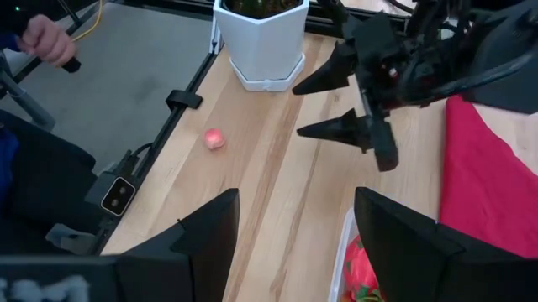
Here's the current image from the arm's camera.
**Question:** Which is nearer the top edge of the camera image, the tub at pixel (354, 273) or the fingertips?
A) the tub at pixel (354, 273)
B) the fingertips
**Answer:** B

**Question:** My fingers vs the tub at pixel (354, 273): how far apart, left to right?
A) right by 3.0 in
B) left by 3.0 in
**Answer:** A

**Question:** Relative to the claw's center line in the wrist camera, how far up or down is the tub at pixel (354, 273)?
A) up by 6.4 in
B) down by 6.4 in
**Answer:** B

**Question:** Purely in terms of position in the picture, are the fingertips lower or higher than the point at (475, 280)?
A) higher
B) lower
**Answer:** A

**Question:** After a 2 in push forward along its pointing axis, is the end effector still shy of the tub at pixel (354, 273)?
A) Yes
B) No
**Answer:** A

